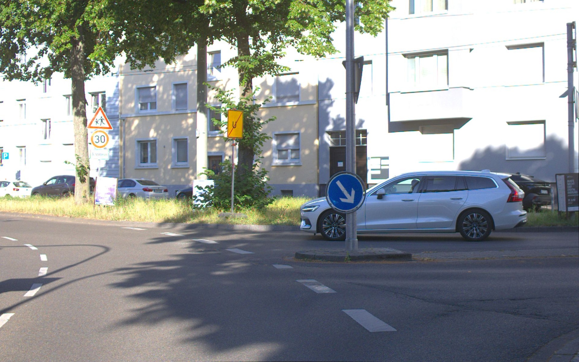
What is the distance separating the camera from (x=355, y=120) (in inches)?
1880

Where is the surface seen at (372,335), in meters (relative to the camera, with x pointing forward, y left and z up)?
(9.21, -0.76, -1.40)

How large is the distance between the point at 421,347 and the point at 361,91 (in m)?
39.7

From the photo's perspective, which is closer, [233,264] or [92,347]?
[92,347]

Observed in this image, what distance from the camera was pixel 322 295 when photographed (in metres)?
12.1

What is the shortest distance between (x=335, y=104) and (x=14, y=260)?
31.7 m

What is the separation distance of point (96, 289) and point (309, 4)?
16.5 m

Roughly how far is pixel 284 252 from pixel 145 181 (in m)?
33.4

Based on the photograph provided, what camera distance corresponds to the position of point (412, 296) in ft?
40.2

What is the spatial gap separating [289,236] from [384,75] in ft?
81.0

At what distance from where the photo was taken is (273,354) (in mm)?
8506

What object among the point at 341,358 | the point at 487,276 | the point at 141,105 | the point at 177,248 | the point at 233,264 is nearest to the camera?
the point at 341,358

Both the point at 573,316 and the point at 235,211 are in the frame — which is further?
the point at 235,211

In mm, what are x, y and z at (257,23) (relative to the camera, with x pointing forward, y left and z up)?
(30105, 889, 4440)

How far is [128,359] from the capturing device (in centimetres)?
833

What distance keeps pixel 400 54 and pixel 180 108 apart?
1532 cm

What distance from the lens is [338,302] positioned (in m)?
11.5

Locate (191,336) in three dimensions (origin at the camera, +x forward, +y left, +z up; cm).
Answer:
(946, 88, -145)

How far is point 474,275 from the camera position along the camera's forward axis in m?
14.3

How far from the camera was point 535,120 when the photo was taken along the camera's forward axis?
41.7 metres

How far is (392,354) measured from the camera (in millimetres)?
8334

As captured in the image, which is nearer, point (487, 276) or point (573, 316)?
point (573, 316)

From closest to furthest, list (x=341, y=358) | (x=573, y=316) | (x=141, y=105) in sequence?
(x=341, y=358) → (x=573, y=316) → (x=141, y=105)
